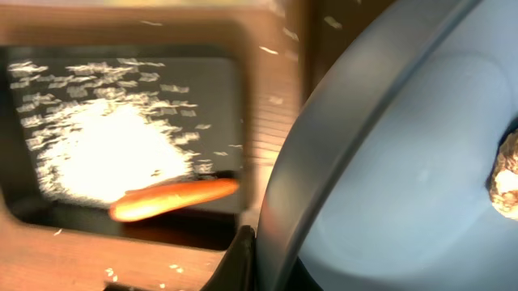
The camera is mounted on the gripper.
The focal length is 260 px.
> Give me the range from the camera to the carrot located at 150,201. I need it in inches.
I'd say 10.5 inches.
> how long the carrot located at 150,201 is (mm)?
I'd say 140 millimeters.
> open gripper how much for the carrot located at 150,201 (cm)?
I'd say 2.4 centimeters.
